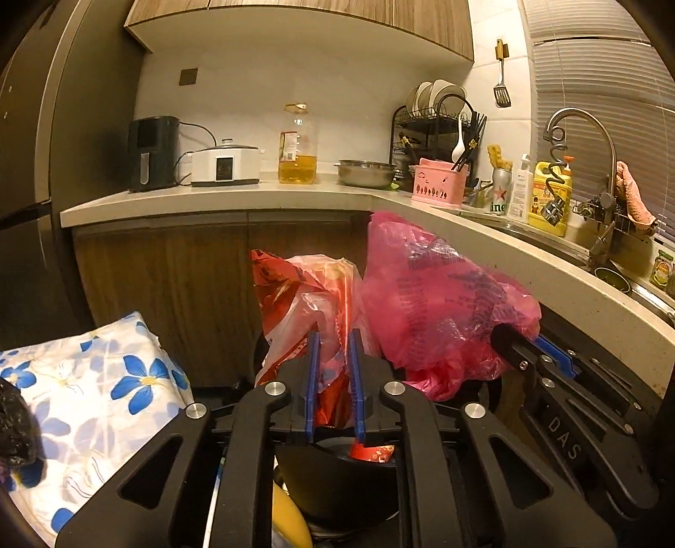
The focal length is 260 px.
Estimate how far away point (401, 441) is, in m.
0.062
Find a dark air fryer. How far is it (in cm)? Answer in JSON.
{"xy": [153, 153], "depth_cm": 72.8}
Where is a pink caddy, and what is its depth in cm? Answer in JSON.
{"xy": [441, 181], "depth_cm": 66.9}
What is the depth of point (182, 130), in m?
0.910
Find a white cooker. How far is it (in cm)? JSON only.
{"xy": [225, 165], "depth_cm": 78.2}
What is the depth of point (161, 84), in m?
0.777
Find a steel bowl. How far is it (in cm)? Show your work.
Location: (366, 173)
Edge pixels: (337, 171), (393, 177)
Apparent span = √((393 − 337)² + (177 − 171)²) = 56 px
True span ≈ 24.3 cm
Distance from the camera = focal length × true span ÷ apparent span = 260 × 24.3 ÷ 56 = 112.8 cm
